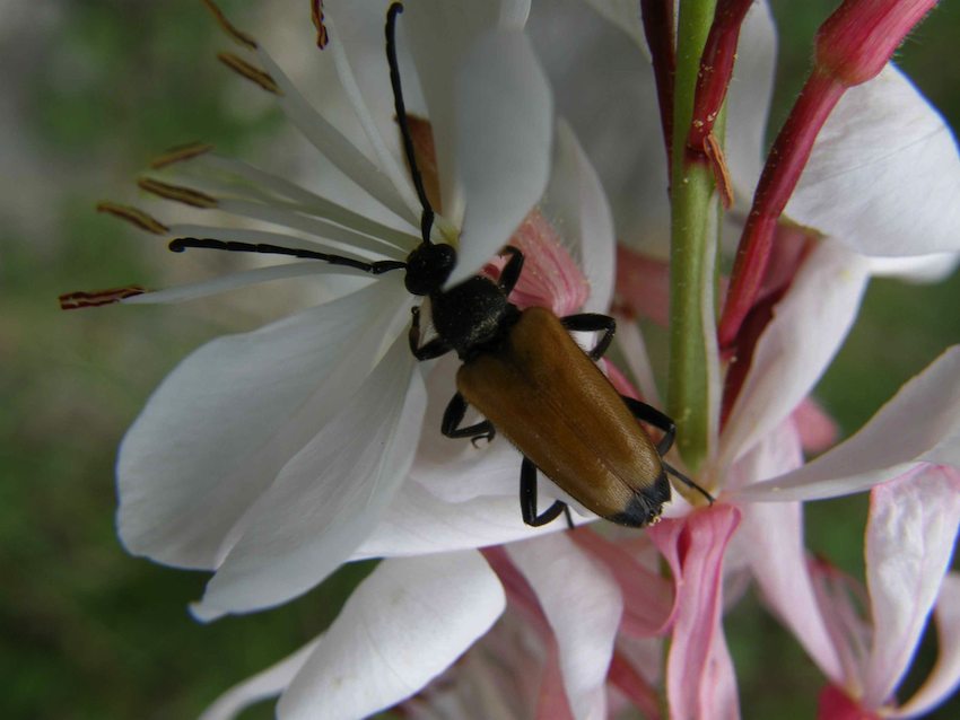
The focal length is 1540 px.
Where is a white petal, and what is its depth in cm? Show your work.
Position in the image: (325, 495)
Opposite edges: (215, 617), (418, 374)
Size in the image = sqrt((418 - 215)**2 + (617 - 374)**2) = 317 px
True size ~ 1.1 cm
Depth = focal length * true size / size in the image = 1540 * 1.1 / 317 = 5.3 cm
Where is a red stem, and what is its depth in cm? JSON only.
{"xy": [775, 199], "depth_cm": 5.1}
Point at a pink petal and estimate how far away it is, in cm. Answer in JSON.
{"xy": [794, 347], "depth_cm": 5.6}
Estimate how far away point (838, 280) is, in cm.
5.7
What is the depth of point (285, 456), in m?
0.05
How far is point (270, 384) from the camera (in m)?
0.06
